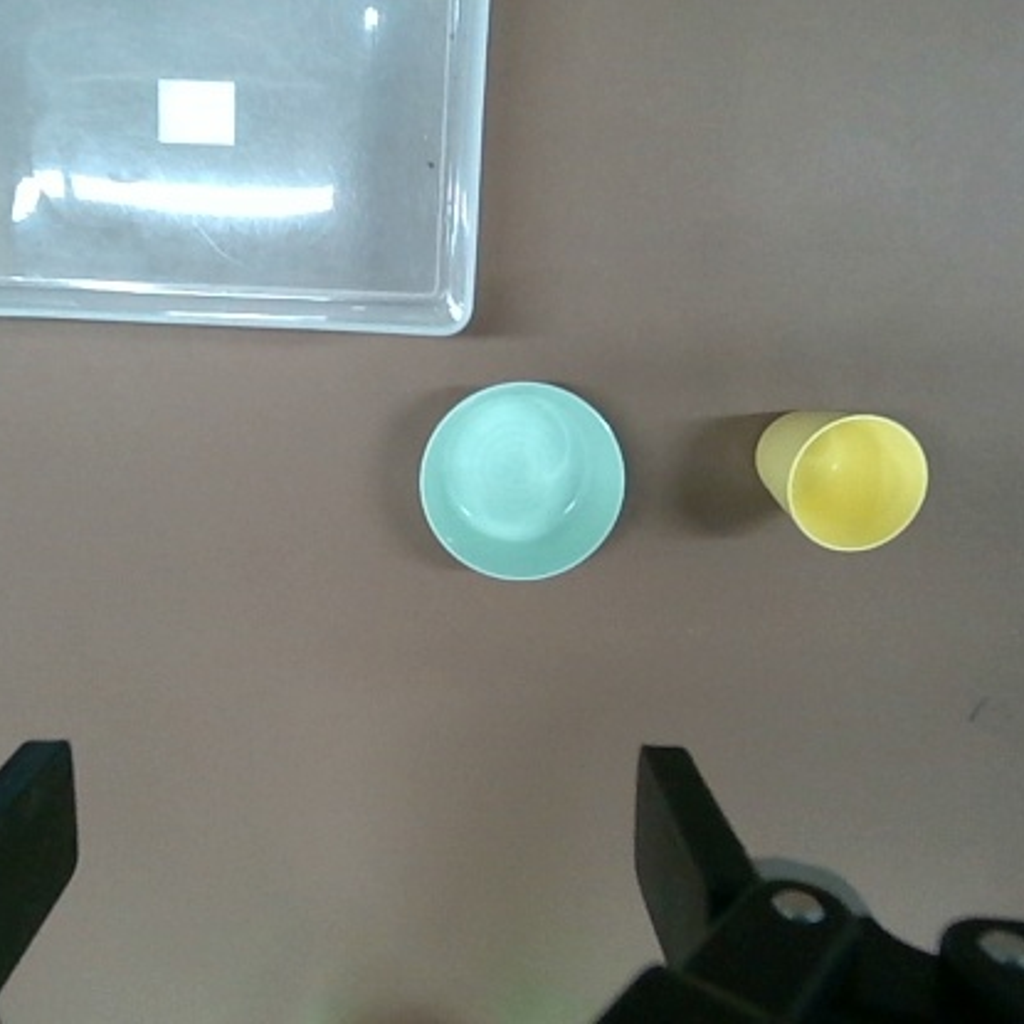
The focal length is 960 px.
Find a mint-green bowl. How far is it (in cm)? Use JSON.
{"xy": [524, 470], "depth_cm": 60.5}
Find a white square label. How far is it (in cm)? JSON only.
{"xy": [196, 109], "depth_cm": 56.4}
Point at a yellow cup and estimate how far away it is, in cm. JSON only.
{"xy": [847, 474], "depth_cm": 56.7}
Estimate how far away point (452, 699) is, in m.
0.634
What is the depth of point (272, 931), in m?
0.667
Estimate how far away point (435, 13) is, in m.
0.553
